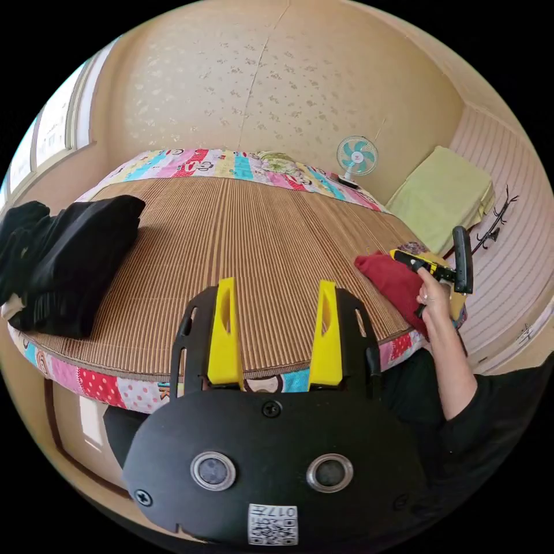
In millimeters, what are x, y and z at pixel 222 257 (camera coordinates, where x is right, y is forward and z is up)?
(-134, 367, 60)

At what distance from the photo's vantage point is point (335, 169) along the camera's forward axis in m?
1.355

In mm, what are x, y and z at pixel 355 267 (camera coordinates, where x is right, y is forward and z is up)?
(240, 476, 48)

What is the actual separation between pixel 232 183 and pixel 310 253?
0.526 meters

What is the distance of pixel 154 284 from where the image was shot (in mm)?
276

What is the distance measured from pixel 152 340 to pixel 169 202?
0.497 metres

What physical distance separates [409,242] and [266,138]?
1364 millimetres

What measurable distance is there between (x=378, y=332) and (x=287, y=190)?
0.750m

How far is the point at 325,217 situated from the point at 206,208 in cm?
47.8

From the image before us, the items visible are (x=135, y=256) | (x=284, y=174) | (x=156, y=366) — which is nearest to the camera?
(x=156, y=366)

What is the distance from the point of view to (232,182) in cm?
66.6

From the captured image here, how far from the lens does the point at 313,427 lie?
0.041m

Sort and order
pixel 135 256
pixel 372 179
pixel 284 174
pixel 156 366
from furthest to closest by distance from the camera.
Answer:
pixel 372 179
pixel 284 174
pixel 135 256
pixel 156 366

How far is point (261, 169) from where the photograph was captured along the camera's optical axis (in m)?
0.922

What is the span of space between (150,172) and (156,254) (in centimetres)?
77.3

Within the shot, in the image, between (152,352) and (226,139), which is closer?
(152,352)

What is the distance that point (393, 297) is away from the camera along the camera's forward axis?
382 mm

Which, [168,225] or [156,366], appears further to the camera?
[168,225]

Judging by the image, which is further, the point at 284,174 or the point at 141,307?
the point at 284,174

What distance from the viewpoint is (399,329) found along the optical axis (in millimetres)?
339

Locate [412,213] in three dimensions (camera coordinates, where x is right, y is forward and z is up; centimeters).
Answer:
(158.5, 144.7, 81.9)

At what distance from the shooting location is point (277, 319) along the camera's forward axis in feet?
0.999

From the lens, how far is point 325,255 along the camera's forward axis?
47.3 cm
